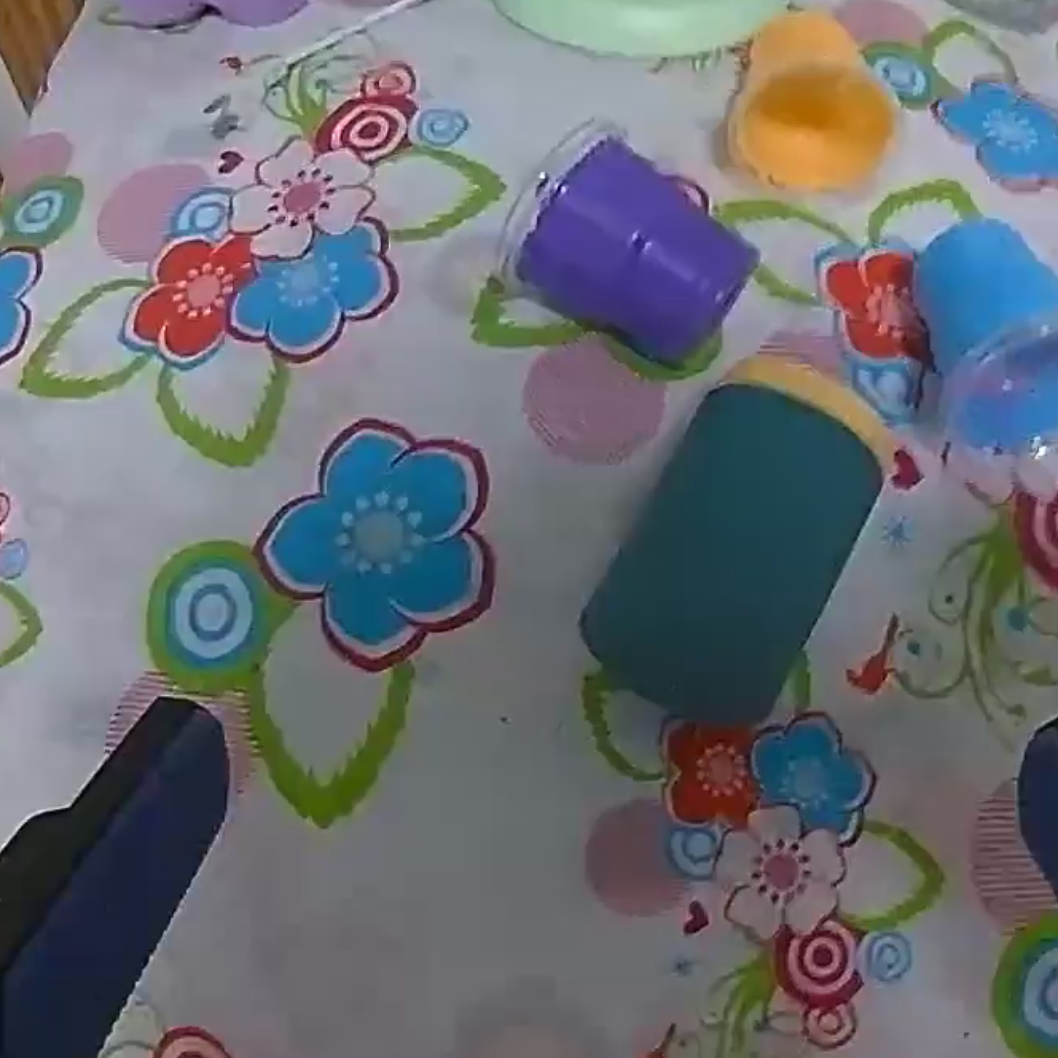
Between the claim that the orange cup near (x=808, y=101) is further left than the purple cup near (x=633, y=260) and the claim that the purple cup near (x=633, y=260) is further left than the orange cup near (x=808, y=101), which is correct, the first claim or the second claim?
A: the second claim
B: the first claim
A
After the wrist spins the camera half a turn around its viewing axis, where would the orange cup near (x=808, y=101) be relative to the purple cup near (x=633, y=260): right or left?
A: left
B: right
A
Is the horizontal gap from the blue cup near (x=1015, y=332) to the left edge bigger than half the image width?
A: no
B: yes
B
